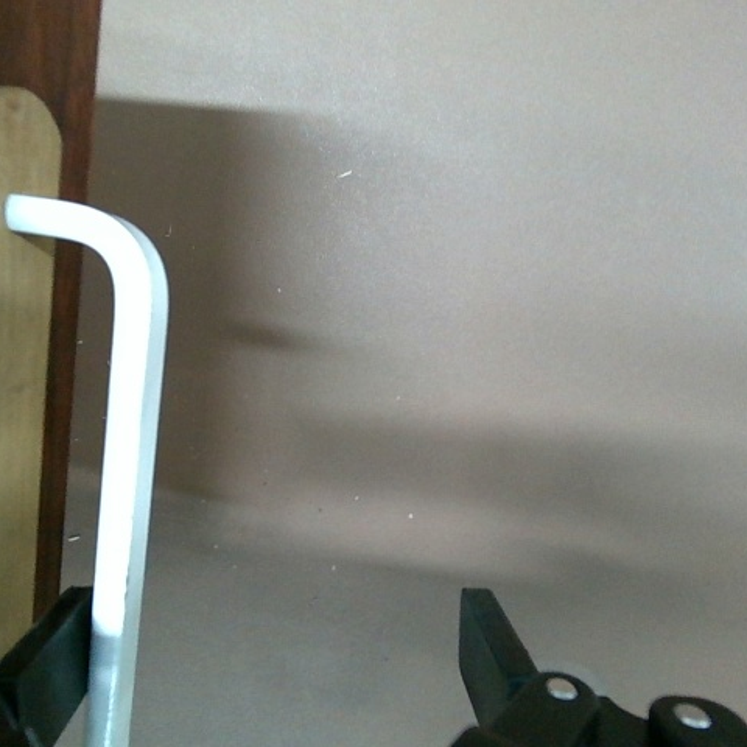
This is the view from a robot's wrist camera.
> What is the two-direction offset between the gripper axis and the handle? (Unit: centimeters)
left by 2.9, up by 9.1
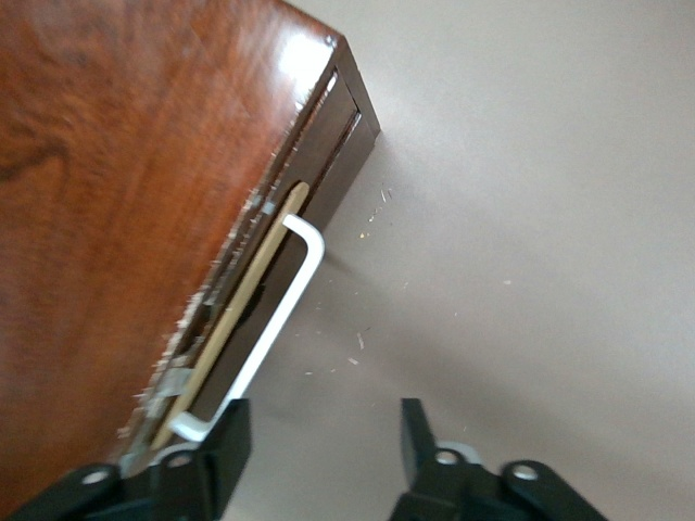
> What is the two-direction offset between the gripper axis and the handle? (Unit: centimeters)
left by 9.8, down by 5.4
